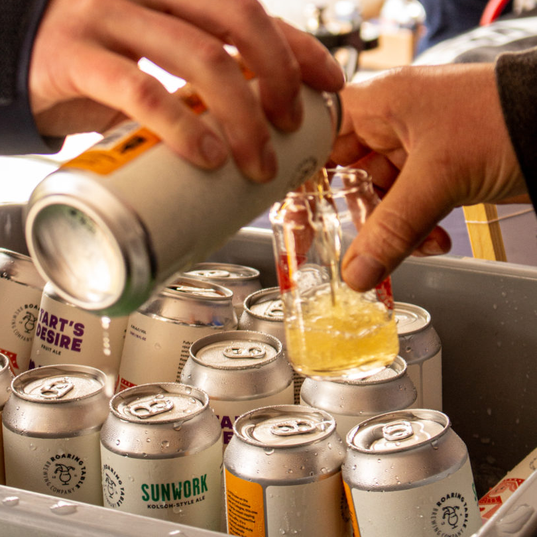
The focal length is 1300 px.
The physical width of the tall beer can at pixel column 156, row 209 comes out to seven centimetres.
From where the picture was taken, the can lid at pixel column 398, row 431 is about sixty-eight centimetres away.
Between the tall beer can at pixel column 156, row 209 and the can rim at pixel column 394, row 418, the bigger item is the tall beer can.
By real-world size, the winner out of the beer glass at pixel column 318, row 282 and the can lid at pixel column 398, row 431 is the beer glass.
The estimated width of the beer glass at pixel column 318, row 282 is six centimetres.
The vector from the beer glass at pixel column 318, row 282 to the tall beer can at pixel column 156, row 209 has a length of fifteen centimetres.
